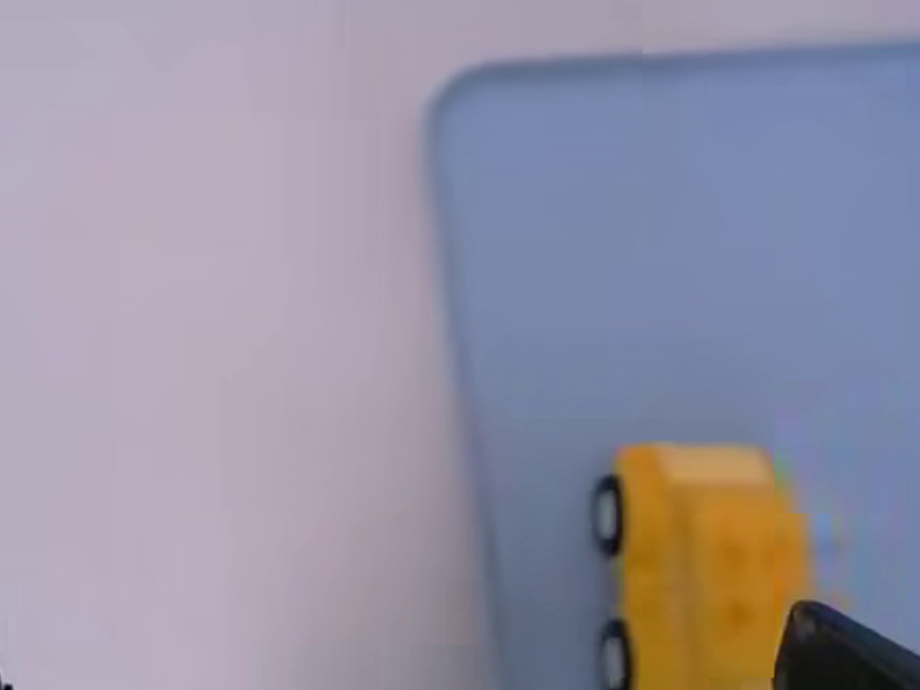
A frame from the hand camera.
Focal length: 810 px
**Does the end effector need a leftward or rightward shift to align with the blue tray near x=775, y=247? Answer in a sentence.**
To center on the blue tray near x=775, y=247, the arm must translate right.

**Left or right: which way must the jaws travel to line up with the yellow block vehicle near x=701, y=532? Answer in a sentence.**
Relative to my fingers, the yellow block vehicle near x=701, y=532 is on my right.

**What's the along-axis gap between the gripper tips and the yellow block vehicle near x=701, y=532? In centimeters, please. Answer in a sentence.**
In the gripper's forward direction, the gap from the tips to the yellow block vehicle near x=701, y=532 measures 12.0 cm.

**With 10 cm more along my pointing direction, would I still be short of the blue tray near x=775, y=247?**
Yes

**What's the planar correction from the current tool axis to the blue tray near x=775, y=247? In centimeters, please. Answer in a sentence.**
The sideways and vertical offset from the gripper's axis to the blue tray near x=775, y=247 is 15.9 cm to the right and 3.0 cm down.

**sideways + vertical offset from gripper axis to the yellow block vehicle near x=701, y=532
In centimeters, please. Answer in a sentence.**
The in-plane displacement from the gripper axis to the yellow block vehicle near x=701, y=532 amounts to 9.2 cm to the right and 7.6 cm down.

